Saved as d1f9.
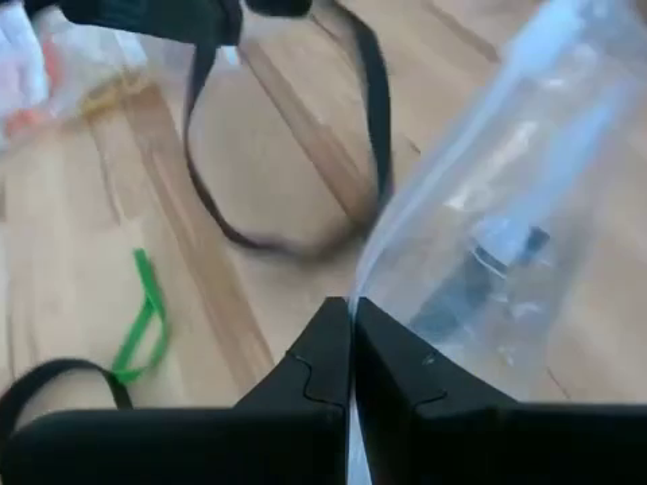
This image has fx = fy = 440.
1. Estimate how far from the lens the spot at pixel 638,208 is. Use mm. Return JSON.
{"answer_mm": 217}
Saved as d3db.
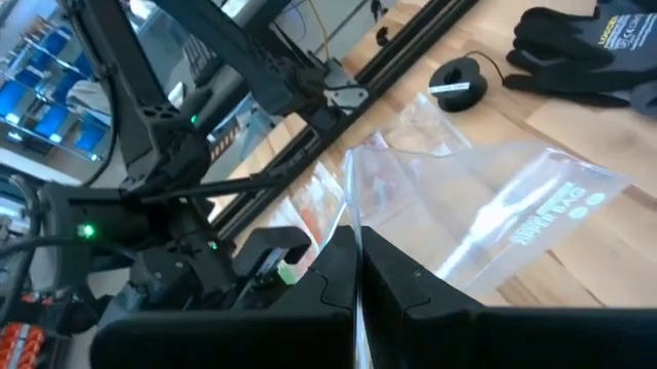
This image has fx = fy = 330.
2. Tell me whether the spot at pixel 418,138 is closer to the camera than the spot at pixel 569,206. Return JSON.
{"answer": false}
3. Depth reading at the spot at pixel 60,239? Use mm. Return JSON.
{"answer_mm": 225}
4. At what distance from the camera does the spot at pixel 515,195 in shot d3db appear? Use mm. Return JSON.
{"answer_mm": 344}
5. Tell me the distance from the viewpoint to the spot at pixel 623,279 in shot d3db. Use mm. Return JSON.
{"answer_mm": 270}
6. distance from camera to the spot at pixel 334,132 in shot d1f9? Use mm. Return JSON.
{"answer_mm": 283}
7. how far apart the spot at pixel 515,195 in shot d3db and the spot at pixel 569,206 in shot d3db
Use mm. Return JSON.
{"answer_mm": 47}
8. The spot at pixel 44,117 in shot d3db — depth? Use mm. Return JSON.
{"answer_mm": 3609}
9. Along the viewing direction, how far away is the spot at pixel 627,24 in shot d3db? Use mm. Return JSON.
{"answer_mm": 338}
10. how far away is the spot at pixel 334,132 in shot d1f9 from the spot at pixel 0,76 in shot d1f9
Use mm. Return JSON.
{"answer_mm": 301}
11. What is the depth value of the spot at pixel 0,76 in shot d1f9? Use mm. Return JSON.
{"answer_mm": 360}
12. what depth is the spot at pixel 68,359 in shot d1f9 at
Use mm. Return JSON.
{"answer_mm": 224}
